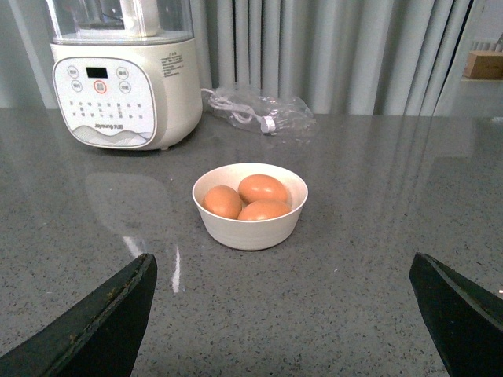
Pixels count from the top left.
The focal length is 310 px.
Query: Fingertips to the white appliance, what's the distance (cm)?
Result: 41.5
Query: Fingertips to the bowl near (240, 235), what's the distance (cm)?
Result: 19.3
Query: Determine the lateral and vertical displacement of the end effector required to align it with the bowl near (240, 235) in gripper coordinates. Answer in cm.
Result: left: 2.0 and down: 11.1
